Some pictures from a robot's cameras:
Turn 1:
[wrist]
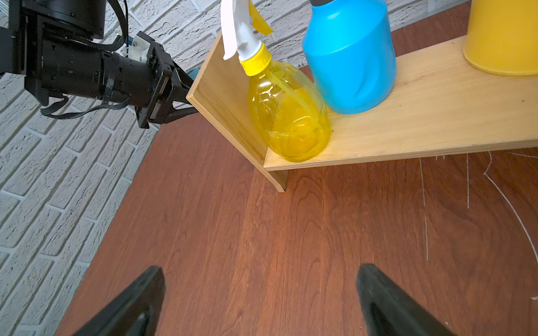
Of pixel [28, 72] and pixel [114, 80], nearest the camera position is pixel [28, 72].
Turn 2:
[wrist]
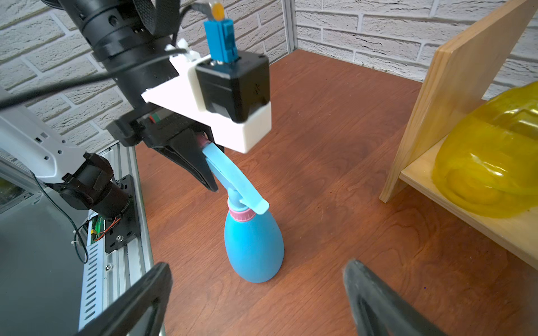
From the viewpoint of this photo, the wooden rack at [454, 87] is 7.8 in away.
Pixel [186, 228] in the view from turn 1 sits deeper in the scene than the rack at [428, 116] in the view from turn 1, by 9.3 in.
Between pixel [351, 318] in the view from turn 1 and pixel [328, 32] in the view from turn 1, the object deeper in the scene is pixel [351, 318] in the view from turn 1.
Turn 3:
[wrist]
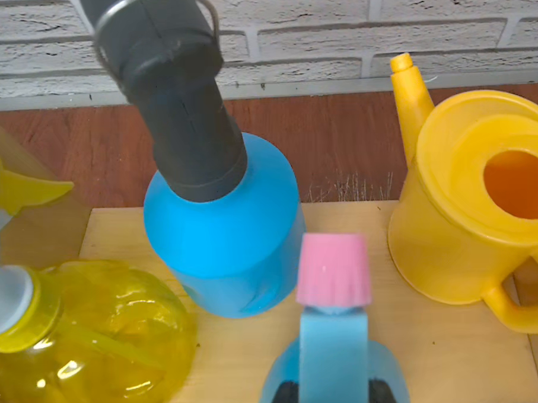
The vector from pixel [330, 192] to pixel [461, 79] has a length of 9.6 in.
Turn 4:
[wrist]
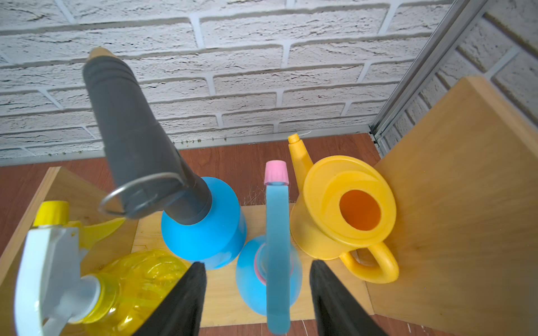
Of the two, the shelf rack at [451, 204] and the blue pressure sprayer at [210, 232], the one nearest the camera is the shelf rack.
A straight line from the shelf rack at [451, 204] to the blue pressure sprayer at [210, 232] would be 7.9 in long.
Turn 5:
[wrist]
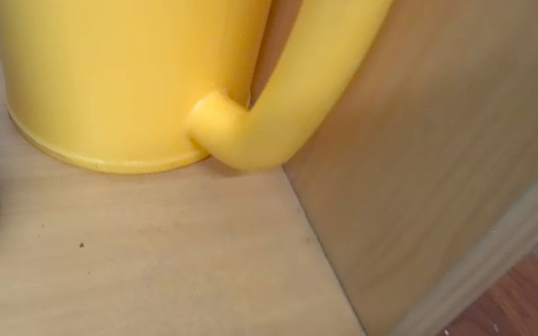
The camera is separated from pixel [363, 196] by 4.9 in.
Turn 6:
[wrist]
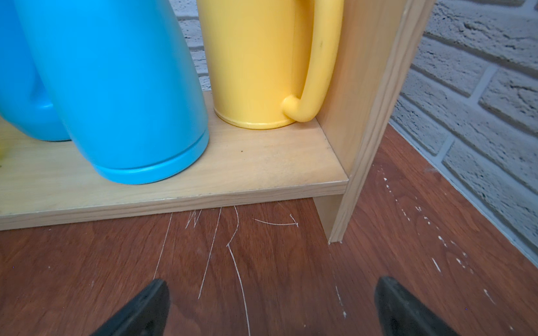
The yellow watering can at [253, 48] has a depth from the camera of 6.2 in.
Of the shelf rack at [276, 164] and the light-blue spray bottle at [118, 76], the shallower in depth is the light-blue spray bottle.
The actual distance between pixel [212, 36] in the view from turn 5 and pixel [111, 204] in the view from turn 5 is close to 2.2 in.
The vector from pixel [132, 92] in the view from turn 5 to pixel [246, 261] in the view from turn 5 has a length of 2.3 in.
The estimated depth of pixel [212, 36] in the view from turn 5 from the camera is 5.1 in.
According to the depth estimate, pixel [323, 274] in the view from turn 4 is 3.2 in from the camera.
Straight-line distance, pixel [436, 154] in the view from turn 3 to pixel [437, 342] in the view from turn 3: 5.7 in.
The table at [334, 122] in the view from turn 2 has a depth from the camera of 18.5 in.
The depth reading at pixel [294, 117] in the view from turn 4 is 18.6 in.
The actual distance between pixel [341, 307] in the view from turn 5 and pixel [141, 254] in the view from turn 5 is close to 2.2 in.
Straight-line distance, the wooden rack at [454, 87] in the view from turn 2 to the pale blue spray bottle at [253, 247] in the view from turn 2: 10.9 in.
